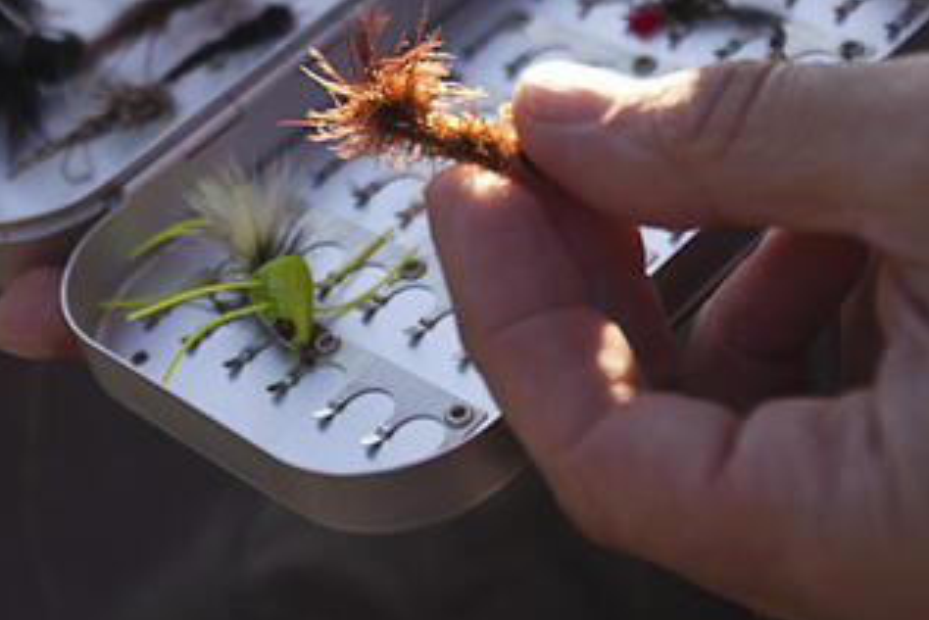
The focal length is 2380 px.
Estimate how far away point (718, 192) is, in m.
0.300
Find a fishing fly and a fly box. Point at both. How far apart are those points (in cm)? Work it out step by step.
Fishing fly: at (260, 268), depth ≈ 36.5 cm
Fly box: at (204, 10), depth ≈ 41.7 cm
Difference across the image ≈ 4.5 cm
Depth difference = 41.7 - 36.5 = 5.2 cm
Distance = √(difference across the image² + depth difference²) = √(4.5² + 5.2²) = 6.9 cm
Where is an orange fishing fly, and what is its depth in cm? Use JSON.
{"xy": [404, 104], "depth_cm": 35.0}
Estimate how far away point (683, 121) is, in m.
0.304
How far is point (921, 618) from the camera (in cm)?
26.8
